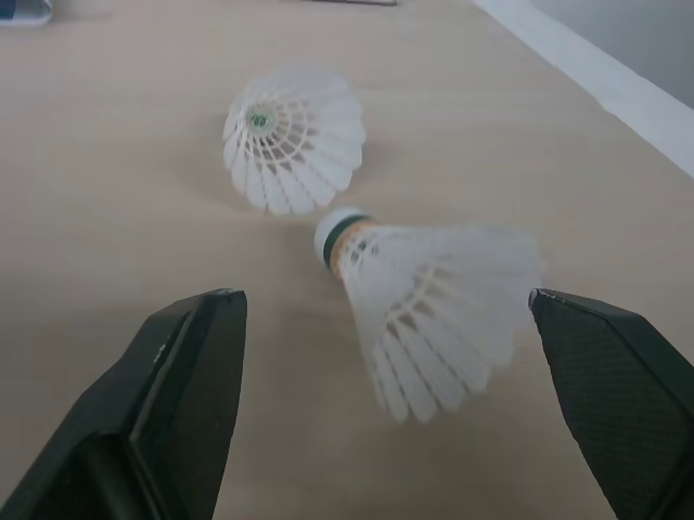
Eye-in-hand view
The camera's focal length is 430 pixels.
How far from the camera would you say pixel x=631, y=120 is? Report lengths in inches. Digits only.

11.5

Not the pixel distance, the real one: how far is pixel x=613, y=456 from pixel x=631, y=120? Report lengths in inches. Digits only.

11.8

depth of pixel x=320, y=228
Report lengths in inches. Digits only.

6.2

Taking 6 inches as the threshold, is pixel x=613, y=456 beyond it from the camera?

No.

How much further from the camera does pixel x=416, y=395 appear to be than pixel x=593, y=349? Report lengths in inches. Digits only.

1.5

